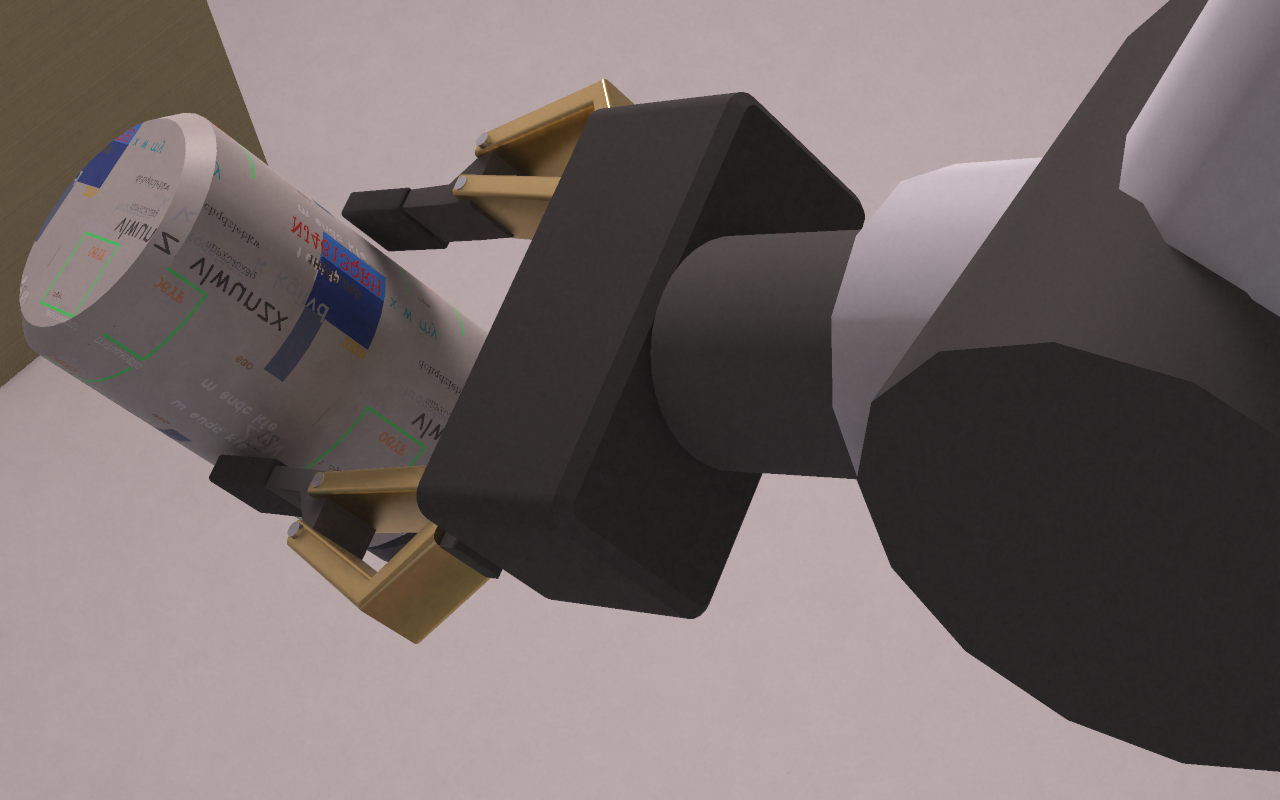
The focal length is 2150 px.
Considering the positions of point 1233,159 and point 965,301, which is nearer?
point 1233,159

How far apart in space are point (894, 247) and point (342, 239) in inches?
9.63

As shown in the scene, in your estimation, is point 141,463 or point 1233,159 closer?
point 1233,159

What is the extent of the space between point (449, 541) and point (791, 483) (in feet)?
5.805

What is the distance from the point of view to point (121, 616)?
232.1cm

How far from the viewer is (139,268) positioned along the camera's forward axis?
58.5cm

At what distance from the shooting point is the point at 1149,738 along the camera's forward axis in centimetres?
41.3

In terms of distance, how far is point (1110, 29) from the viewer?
274.8 centimetres

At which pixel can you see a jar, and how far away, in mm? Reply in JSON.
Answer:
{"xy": [241, 311], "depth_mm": 600}

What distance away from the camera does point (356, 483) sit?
1.869 ft

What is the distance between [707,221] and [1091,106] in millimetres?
115

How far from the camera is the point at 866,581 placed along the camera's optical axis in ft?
7.155

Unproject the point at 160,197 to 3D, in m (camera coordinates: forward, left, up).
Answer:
(0.595, 0.133, 0.056)

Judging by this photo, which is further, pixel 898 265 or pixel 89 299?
pixel 89 299

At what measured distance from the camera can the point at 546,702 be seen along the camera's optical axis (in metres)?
2.141

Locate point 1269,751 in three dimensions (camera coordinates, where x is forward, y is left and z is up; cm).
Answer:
(39.5, -11.6, -6.5)

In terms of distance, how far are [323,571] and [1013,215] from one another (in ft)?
0.759

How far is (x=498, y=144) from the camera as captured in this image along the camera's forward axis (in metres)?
0.615
